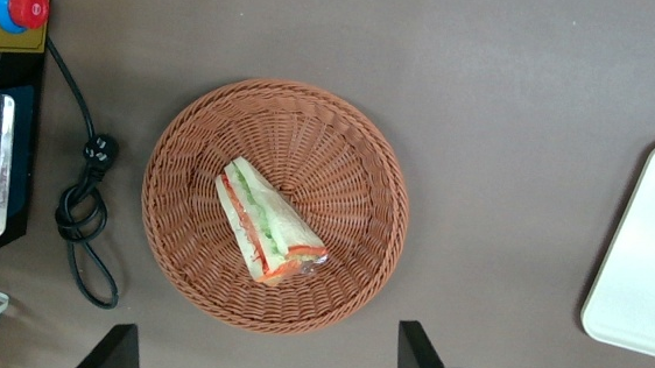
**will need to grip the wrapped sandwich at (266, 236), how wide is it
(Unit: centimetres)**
7.1

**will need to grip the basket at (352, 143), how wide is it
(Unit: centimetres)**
29.7

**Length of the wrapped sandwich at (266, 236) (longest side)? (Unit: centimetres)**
14.4

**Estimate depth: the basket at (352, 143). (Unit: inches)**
20.4

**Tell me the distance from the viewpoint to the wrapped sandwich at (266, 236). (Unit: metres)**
0.459

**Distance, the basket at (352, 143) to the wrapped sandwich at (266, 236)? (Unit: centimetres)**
14.4

